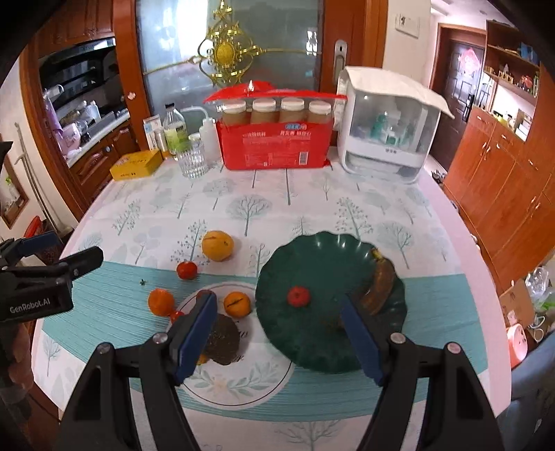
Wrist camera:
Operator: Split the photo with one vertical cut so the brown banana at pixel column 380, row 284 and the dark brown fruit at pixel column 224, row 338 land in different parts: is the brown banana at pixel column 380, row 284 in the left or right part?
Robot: right
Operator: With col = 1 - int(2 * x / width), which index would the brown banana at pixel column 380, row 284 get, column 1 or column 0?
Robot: column 0
